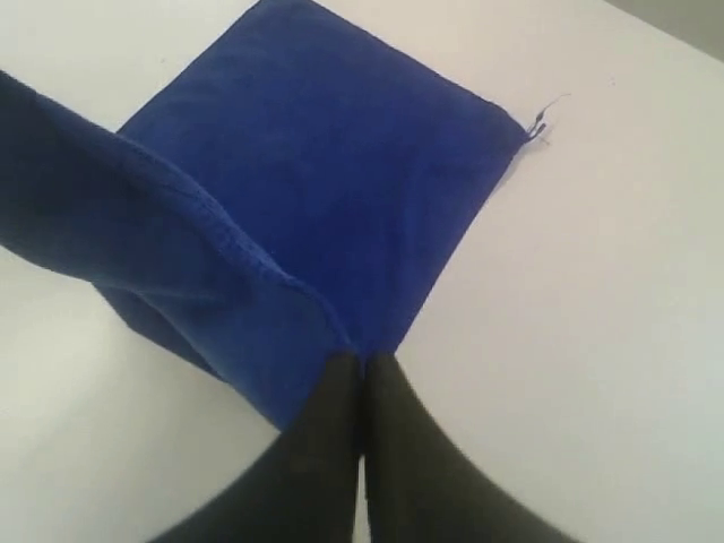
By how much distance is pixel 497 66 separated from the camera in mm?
532

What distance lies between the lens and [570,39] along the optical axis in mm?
554

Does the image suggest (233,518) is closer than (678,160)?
Yes

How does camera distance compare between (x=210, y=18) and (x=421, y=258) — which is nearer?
(x=421, y=258)

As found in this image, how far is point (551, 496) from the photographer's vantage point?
1.214 feet

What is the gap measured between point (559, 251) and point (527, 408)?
0.130m

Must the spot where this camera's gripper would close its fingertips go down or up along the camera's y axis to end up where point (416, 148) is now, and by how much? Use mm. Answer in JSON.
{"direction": "up", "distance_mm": 115}

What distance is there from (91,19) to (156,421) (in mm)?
382

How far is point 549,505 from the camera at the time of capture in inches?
14.47

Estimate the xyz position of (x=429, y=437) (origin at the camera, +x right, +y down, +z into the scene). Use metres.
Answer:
(0.010, 0.028, 0.084)

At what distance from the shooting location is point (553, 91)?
52.3 centimetres

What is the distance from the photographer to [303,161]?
45.9cm

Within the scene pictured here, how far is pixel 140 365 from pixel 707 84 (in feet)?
1.842

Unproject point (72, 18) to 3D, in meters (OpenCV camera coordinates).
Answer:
(-0.269, -0.214, 0.528)

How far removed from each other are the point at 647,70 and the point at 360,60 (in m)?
0.278

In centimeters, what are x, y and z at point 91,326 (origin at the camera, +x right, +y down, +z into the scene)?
(-19.2, 5.6, 40.0)

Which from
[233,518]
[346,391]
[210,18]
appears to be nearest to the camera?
[233,518]

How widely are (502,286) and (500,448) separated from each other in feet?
0.391

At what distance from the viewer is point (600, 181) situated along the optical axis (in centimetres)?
48.2

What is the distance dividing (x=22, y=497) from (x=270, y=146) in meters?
0.298

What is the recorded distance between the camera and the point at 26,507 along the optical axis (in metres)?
0.348

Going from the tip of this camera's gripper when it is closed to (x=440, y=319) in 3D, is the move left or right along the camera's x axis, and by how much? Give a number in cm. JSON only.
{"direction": "right", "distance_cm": 6.1}

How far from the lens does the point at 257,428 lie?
14.84 inches

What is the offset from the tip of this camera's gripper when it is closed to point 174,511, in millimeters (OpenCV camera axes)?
(-116, 134, 232)

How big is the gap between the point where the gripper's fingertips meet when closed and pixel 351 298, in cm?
29.2

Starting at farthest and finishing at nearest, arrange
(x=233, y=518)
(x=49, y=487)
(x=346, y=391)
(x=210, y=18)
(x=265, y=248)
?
(x=210, y=18), (x=265, y=248), (x=49, y=487), (x=346, y=391), (x=233, y=518)

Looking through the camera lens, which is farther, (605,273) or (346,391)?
(605,273)
